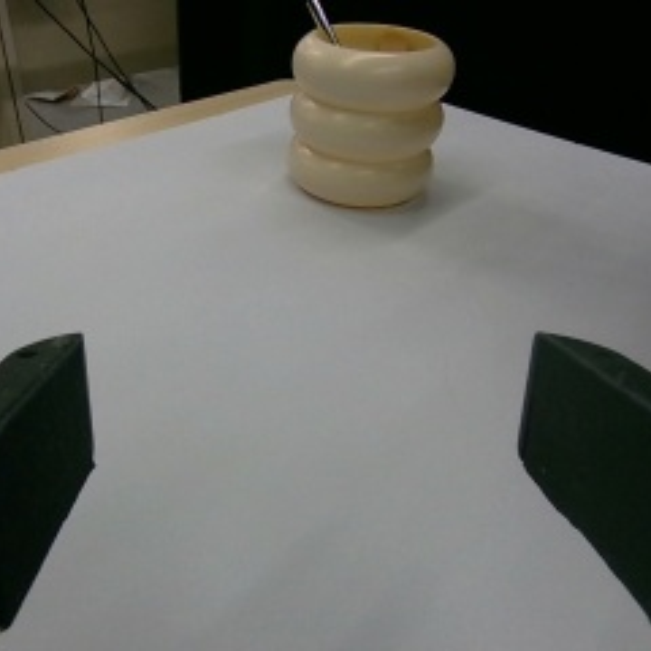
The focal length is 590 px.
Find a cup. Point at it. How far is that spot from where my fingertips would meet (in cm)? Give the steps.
Where the fingertips would meet: at (310, 364), depth ≈ 11.4 cm
Cup: at (372, 115), depth ≈ 35.9 cm
Forward = object depth − fingertip depth = 35.9 − 11.4 = 24.5 cm
Right of the fingertips ≈ 5.9 cm
Down from the fingertips ≈ -13.6 cm
Straight-line distance = √(forward² + right² + down²) = √(24.5² + 5.9² + (-13.6)²) = 28.6 cm
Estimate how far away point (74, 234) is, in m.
0.364
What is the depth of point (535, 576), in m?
0.199
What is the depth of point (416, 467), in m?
0.233
